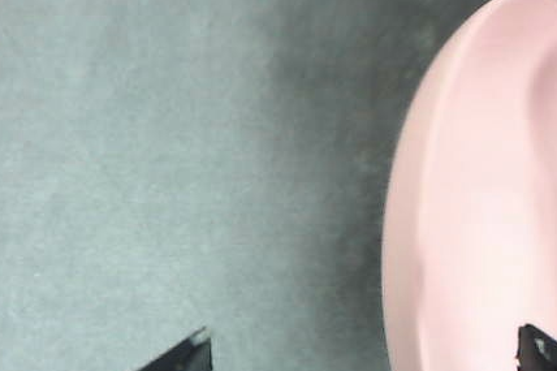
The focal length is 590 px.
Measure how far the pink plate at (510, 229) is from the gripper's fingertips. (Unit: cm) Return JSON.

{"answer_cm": 15.6}

